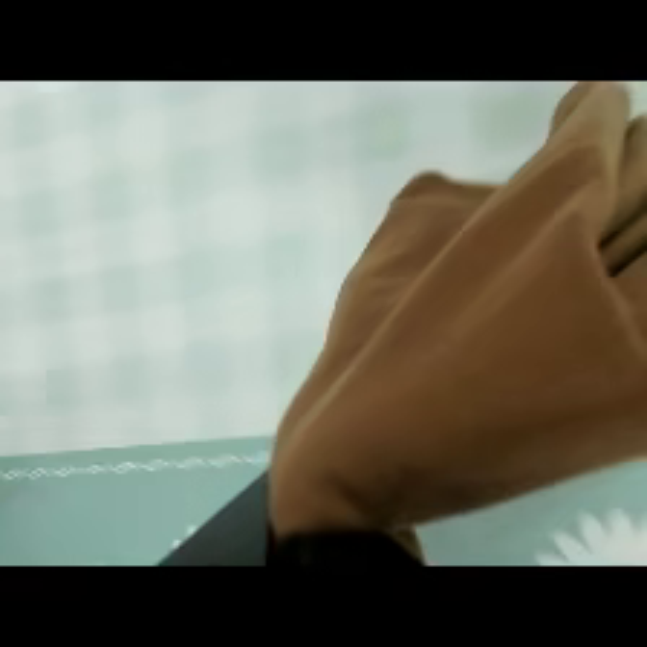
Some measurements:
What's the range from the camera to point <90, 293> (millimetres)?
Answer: 597
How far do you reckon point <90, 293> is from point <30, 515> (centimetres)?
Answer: 24.0
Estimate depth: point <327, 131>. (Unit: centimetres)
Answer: 49.1
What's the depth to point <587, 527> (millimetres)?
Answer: 459
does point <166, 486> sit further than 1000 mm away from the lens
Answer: No.
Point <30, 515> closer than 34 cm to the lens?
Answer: No.
